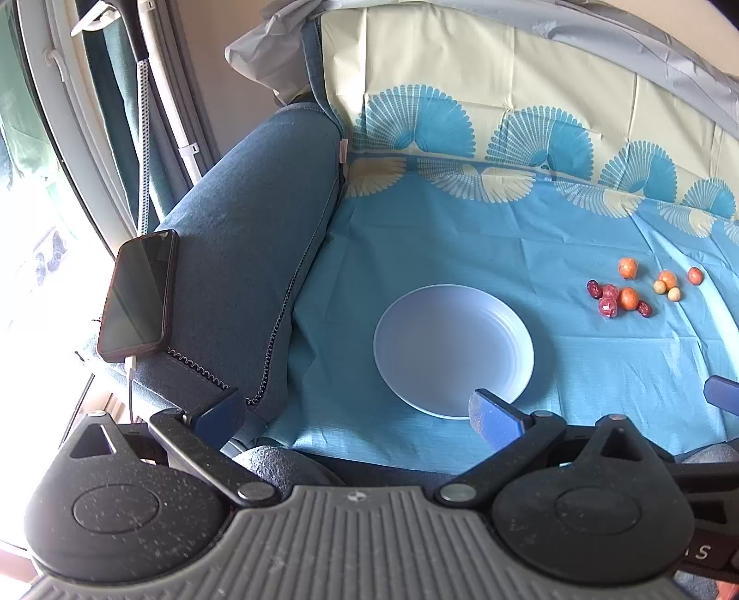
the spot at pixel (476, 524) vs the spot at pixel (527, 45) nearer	The spot at pixel (476, 524).
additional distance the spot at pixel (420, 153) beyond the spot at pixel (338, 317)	22.1 centimetres.
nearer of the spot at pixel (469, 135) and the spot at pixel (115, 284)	The spot at pixel (115, 284).
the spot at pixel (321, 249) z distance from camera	56.7 centimetres.
